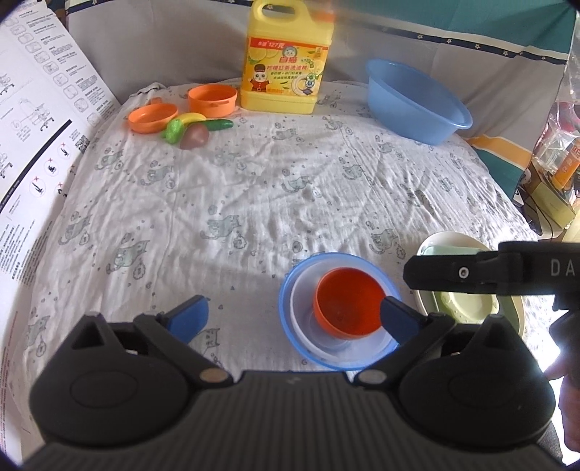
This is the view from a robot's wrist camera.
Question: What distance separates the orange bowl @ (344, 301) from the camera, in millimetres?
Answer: Around 231 mm.

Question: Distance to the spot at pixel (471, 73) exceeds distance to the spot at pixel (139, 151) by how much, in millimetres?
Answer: Around 171 mm deeper.

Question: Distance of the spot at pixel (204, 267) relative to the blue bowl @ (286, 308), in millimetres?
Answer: Looks like 103 mm.

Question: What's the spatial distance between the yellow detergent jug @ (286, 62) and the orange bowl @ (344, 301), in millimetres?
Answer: Best guess: 403 mm.

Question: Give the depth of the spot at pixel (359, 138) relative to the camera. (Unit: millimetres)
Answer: 470 mm or so.

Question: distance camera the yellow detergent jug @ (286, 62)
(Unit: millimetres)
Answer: Approximately 404 mm.

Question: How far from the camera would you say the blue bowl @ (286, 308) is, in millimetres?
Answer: It's roughly 197 mm from the lens.

